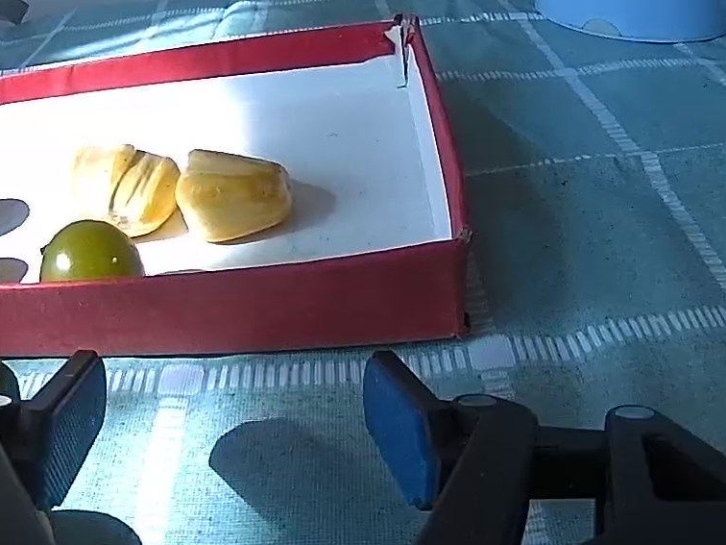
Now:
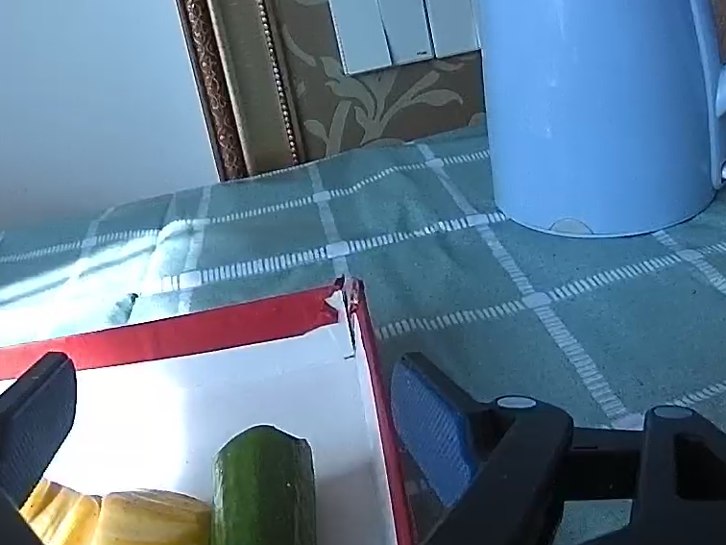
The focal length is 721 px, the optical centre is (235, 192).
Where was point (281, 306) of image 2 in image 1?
[343, 35]
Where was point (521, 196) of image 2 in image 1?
[559, 0]
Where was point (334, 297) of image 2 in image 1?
[392, 31]
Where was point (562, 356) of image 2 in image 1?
[586, 108]
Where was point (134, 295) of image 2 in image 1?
hidden
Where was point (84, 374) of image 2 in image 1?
[164, 88]
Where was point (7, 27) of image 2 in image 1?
out of view
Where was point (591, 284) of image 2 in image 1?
[615, 67]
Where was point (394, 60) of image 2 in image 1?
out of view
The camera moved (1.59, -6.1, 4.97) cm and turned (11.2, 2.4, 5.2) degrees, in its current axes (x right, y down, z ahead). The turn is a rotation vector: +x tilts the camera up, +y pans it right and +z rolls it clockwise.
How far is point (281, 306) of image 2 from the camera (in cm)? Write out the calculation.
Same point in image 1: (343, 35)
Lens distortion: small
With the camera's turn undone = (343, 35) rotated by (-11.2, -2.4, -5.2) degrees = (302, 171)
Disparity in y = 171 - 306 = -135 px
Pixels from centre = 171 - 192 = -21 px
Depth = (focal length * move down - pixels from centre * move ahead) / disparity = (721 * (-6.1) - (-21) * 4.97) / (-135) = (-4398.1 - (-104.37)) / (-135) = -4293.73 / (-135) = 31.8 cm
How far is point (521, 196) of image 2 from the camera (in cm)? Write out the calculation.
Same point in image 1: (559, 0)
Lens distortion: too large to triangulate
Depth by eye: about 39.8 cm
